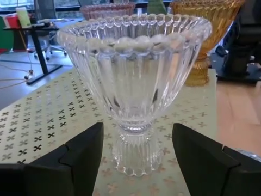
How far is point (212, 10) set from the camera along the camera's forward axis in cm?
17.1

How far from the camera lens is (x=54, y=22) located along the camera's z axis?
2.053 m

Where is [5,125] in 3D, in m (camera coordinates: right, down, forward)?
(-0.122, 0.026, 0.164)

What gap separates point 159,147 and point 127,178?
29 mm

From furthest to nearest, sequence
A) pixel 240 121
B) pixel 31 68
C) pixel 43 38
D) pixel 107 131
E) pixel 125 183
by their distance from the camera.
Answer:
pixel 43 38, pixel 31 68, pixel 240 121, pixel 107 131, pixel 125 183

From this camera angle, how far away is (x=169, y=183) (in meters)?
0.106

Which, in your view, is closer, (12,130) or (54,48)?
(12,130)

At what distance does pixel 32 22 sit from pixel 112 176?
2.467 metres

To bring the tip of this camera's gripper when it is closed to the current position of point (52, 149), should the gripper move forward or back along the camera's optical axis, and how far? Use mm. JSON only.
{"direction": "forward", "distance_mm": 27}

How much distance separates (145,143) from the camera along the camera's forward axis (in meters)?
0.109

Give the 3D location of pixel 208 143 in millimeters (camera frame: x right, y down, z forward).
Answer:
(34, 20, 78)

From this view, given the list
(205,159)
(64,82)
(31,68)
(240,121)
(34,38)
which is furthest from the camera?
(31,68)

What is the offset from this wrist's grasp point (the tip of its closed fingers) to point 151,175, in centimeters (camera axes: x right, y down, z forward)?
(0.9, 2.9, 0.2)

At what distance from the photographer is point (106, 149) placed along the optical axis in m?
0.134

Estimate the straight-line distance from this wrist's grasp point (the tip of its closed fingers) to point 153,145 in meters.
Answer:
0.015

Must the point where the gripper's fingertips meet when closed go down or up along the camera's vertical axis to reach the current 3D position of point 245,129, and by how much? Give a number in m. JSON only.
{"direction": "down", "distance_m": 0.041}

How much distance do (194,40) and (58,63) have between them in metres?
3.312

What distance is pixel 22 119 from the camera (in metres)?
0.171

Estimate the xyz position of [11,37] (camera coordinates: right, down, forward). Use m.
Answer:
(-2.458, -1.248, 3.475)

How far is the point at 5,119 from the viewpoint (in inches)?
6.72

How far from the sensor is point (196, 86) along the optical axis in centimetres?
21.6

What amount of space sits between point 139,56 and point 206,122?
0.397 ft

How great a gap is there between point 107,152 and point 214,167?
8.1 centimetres

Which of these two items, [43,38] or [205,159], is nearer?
[205,159]

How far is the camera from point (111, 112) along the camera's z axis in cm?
9.0

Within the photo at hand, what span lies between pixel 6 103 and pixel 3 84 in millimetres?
631
